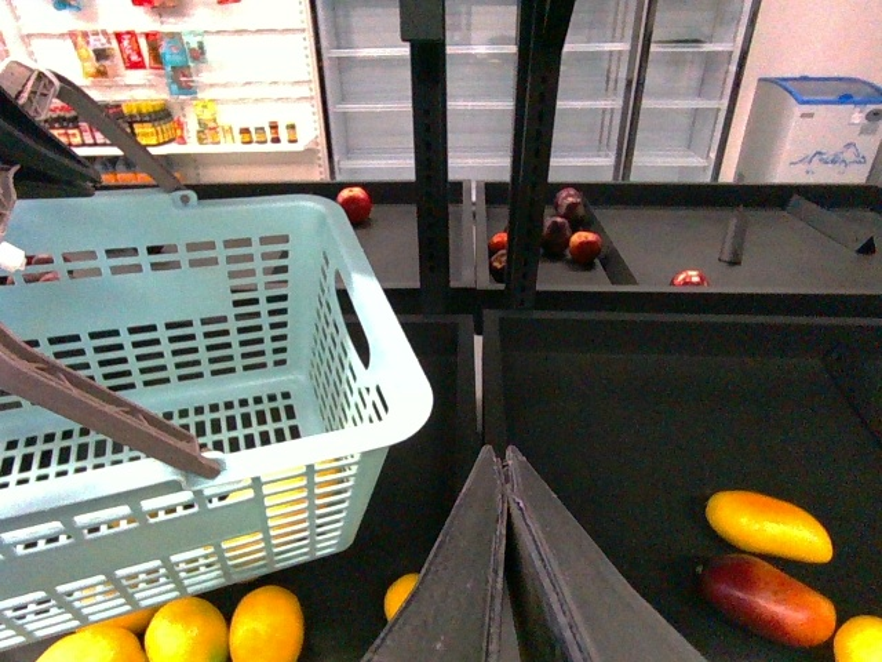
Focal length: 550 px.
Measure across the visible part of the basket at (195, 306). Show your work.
Real size ≈ 29.0 cm
Edges: (215, 202), (215, 586)
Size in pixels = 586 - 202 = 384 px
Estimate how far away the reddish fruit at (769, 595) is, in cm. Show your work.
Real size ≈ 6.1 cm
Edges: (750, 629), (783, 573)
Size in pixels = sqrt((783 - 750)^2 + (629 - 573)^2) = 65 px
Depth = focal length * real size / size in pixels = 550 * 6.1 / 65 = 51.6 cm
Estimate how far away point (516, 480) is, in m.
0.09
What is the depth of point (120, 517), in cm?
25.9
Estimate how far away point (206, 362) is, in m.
0.52
